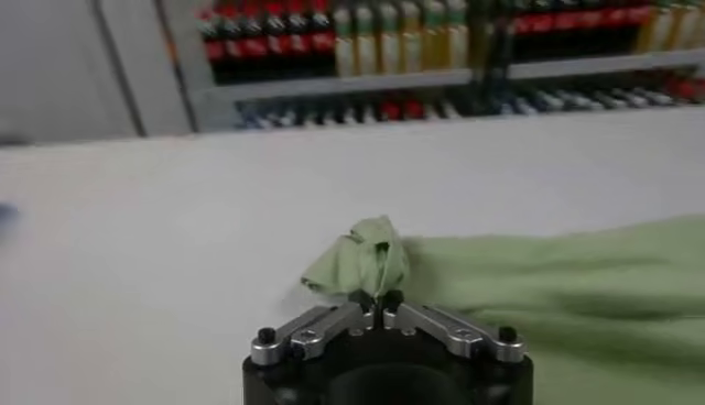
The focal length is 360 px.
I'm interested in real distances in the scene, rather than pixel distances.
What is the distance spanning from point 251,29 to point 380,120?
53.1 cm

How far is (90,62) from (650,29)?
235.1cm

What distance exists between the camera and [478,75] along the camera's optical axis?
3.792 ft

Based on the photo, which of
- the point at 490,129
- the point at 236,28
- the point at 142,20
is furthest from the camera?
the point at 142,20

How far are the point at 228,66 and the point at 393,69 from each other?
0.568 metres

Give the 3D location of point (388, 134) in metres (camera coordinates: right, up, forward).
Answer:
(0.054, 0.112, 0.557)

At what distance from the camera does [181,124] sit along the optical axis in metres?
1.969

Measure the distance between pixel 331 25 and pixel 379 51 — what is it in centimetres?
17.8

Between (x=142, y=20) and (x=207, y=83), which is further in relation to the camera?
(x=142, y=20)

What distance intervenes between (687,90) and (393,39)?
1.083m

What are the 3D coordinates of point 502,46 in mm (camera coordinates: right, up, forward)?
(483, 521, 1164)

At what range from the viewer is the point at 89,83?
1.837 meters

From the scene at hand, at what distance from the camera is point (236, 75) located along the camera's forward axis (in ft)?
4.147

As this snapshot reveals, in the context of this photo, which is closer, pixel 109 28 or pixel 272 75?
pixel 272 75

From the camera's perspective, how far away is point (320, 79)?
123.8 centimetres

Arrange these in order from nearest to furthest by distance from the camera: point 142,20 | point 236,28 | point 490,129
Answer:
point 490,129 → point 236,28 → point 142,20

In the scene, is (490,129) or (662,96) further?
(662,96)

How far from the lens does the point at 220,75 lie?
4.140ft

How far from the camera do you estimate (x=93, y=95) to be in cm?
186.6

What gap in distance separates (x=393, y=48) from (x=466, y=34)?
0.239 meters

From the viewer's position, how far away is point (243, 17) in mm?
1193

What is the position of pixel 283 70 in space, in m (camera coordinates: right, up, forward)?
(-0.240, 0.475, 1.255)

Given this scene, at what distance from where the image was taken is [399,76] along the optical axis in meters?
1.234
